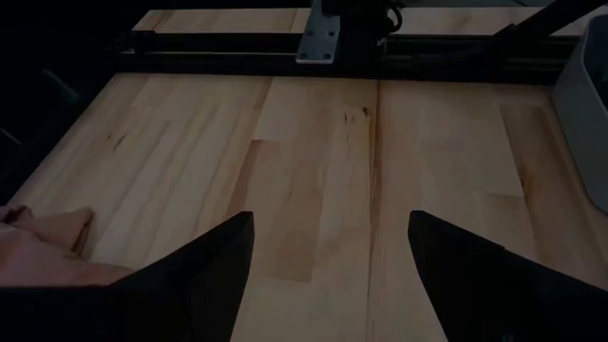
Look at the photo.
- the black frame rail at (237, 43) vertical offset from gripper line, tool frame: Up by 83 mm.
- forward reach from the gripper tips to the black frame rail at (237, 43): 398 mm.
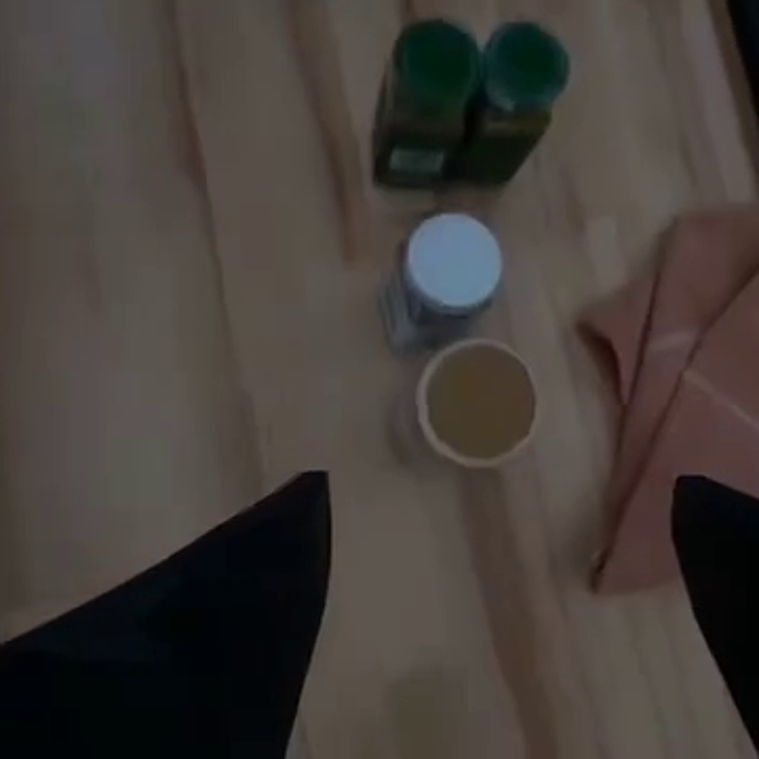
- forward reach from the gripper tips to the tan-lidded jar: 189 mm.
